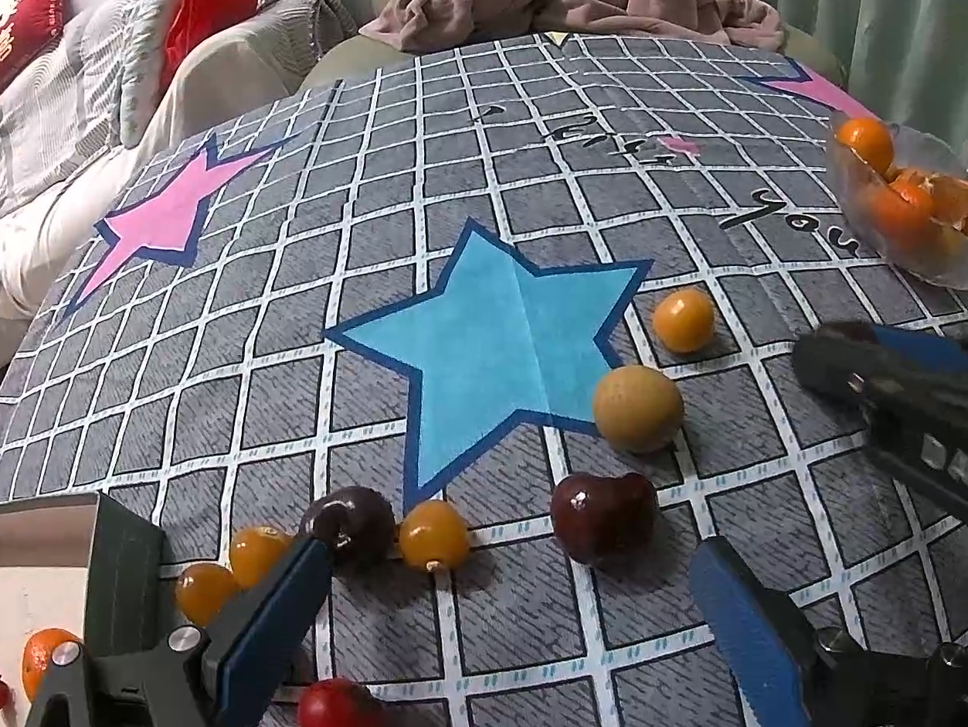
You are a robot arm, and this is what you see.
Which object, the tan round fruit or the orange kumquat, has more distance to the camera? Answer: The orange kumquat.
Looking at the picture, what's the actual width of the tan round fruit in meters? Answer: 0.027 m.
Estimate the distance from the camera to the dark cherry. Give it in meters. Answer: 0.116 m.
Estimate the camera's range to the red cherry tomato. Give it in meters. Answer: 0.094 m.
